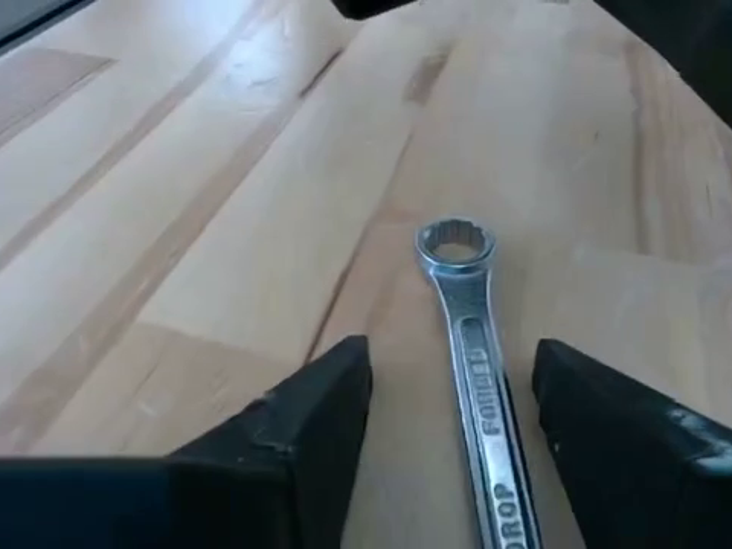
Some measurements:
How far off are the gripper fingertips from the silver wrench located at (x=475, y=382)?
1.3 cm
